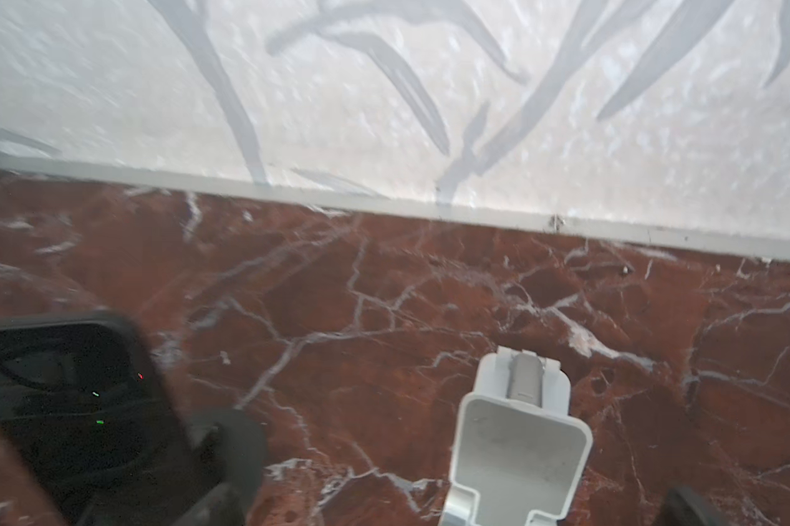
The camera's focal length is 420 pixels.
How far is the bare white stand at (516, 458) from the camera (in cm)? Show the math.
Actual size ≈ 6.7 cm
Endpoints: (454, 440), (581, 477)
Apparent size = √((581 − 454)² + (477 − 440)²) = 132 px
Depth = focal length × actual size / apparent size = 420 × 6.7 / 132 = 21.3 cm
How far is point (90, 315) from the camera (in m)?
0.162
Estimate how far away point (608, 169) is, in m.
0.382
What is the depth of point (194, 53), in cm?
36.4
